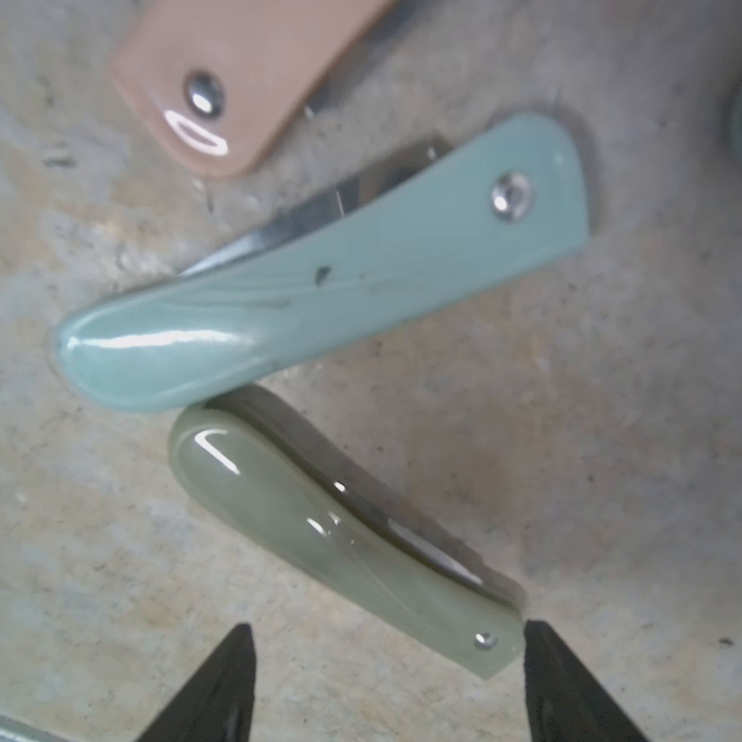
the olive knife near <341, 545> left/right of gripper ... left
the mint knife near <322, 302> z distance from camera ... 7 centimeters
the pink knife near <231, 76> offset from the gripper tips along pointing direction ... 1 centimeter
the pink knife near <231, 76> alignment move from the gripper axis ... left 2 centimeters and up 10 centimeters
wrist frame vert delta from the gripper's centerline to the mint knife near <322, 302> ... up 7 centimeters
